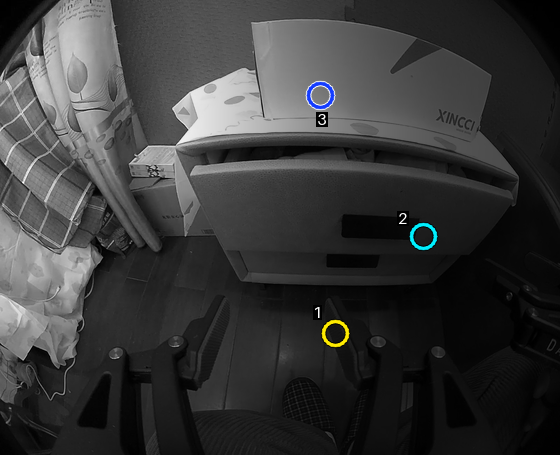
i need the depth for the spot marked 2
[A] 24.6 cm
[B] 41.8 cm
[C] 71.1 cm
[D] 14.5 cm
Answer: A
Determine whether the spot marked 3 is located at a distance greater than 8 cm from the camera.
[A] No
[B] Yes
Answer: B
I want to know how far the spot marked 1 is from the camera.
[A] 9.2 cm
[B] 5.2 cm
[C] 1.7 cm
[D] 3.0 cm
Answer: A
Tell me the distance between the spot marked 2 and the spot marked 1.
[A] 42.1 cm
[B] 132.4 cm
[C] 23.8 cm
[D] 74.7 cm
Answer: C
